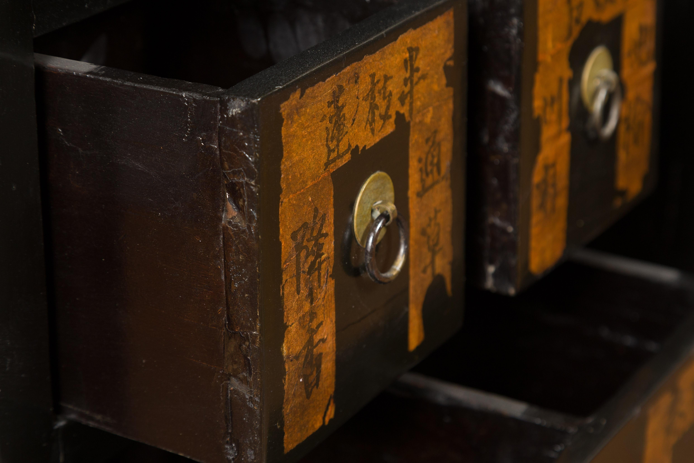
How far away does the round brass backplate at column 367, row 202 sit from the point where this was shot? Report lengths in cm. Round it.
46 centimeters.
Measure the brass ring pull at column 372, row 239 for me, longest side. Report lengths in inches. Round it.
1 inch.
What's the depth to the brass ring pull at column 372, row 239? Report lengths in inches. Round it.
18 inches.
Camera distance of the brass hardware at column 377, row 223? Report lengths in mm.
456 millimeters.
